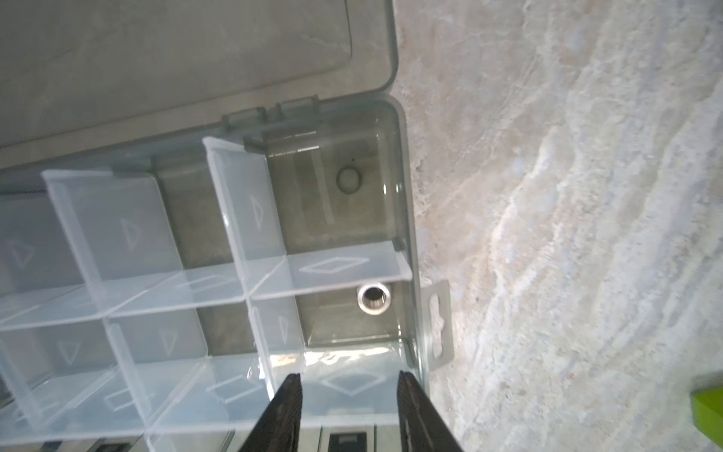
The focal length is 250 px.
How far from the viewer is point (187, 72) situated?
143 mm

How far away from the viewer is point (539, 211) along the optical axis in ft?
0.485

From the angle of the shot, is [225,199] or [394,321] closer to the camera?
[225,199]

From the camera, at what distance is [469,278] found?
6.35 inches

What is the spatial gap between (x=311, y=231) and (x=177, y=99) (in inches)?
4.14

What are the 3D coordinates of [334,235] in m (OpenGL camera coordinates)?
(-0.009, 0.004, -0.159)

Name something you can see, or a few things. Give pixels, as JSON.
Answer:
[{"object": "green cube", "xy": [710, 399]}]

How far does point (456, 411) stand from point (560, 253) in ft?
0.409

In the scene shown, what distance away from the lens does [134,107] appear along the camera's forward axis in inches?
5.91

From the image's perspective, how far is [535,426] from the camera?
183 millimetres

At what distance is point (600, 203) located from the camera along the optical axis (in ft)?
0.472

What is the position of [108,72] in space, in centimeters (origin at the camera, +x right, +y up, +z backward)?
(-13.9, 9.3, -14.7)

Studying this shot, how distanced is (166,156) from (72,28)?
8.3 cm

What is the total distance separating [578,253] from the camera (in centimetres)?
15.2

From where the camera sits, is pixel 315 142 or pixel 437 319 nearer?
pixel 437 319

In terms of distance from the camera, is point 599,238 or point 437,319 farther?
point 599,238

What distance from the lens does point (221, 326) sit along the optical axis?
0.182 m

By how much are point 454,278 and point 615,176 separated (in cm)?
10.0
